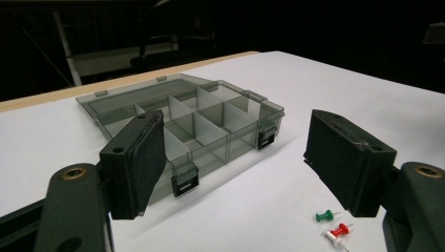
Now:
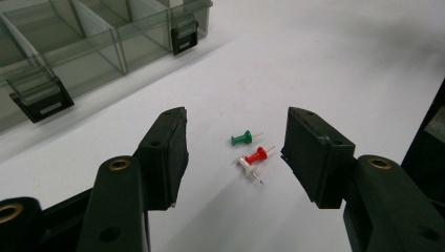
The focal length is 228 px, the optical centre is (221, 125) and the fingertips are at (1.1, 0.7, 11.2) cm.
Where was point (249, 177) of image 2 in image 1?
[338, 247]
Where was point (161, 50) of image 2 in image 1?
[248, 146]
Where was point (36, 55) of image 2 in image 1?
[188, 152]
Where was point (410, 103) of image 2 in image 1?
out of view
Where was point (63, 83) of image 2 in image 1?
[198, 170]
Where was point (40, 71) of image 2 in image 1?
[188, 163]
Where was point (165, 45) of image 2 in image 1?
[251, 143]
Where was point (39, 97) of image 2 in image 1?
[185, 179]
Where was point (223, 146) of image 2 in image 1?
[309, 221]
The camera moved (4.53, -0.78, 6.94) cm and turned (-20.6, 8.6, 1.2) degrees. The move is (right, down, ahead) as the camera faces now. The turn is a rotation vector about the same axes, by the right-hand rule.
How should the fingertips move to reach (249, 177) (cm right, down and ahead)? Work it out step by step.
Match in image 1: (338, 247)
Lens distortion: small
With the camera's turn undone = (338, 247) rotated by (20.6, -8.6, -1.2) degrees = (289, 150)
Shift in x = 289 − 249 = 40 px
Pixels from centre = 289 − 221 = 68 px
Depth = (focal length × move right − pixels from centre × move ahead) ÷ shift = (228 × 4.53 − 68 × 6.94) ÷ 40 = (1032.84 − 471.92) ÷ 40 = 560.92 ÷ 40 = 14.0 cm
Right of the camera = (x − centre x) × depth ÷ focal length = (249 − 221) × 14.0 ÷ 228 = 1.7 cm
Down from the camera = (y − centre y) × depth ÷ focal length = (177 − 125) × 14.0 ÷ 228 = 3.2 cm
Offset = (right, down, depth) − fingertips = (1.7, 3.2, 14.0) − (1.1, 0.7, 11.2) = (0.6, 2.5, 2.8) cm
Would closing now pinch that exact spot? no
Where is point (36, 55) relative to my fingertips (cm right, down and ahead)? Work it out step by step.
Match in image 1: (188, 152)
Lens distortion: small
With the camera's turn undone = (188, 152) rotated by (20.6, -8.6, -1.2) degrees = (150, 69)
Shift in x = 150 − 36 = 114 px
Pixels from centre = 150 − 221 = -71 px
Depth = (focal length × move right − pixels from centre × move ahead) ÷ shift = (228 × 4.53 − (-71) × 6.94) ÷ 114 = (1032.84 − (-492.74)) ÷ 114 = 1525.58 ÷ 114 = 13.4 cm
Right of the camera ≈ -11.0 cm
Down from the camera ≈ -4.2 cm
Offset = (right, down, depth) − fingertips = (-11.0, -4.2, 13.4) − (1.1, 0.7, 11.2) = (-12.1, -4.9, 2.2) cm
Would closing now pinch that exact spot? no
